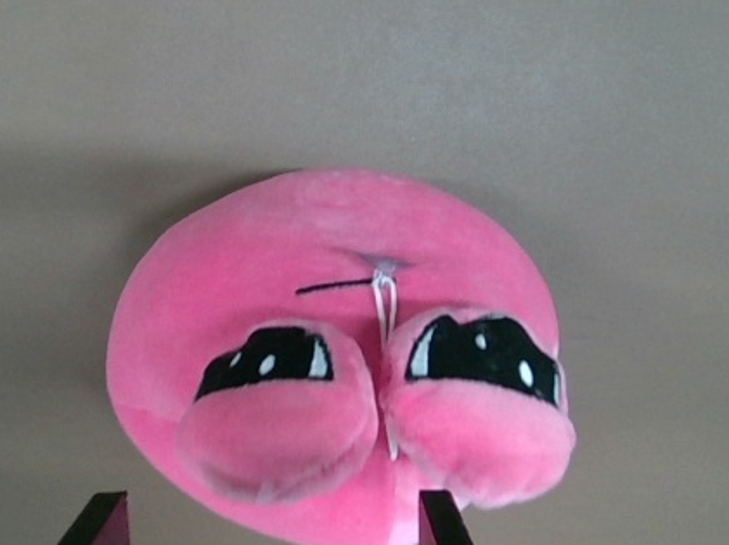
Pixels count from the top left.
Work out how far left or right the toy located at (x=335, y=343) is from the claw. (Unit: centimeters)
1.7 centimeters to the right
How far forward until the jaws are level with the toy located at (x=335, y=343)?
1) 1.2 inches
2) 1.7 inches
2
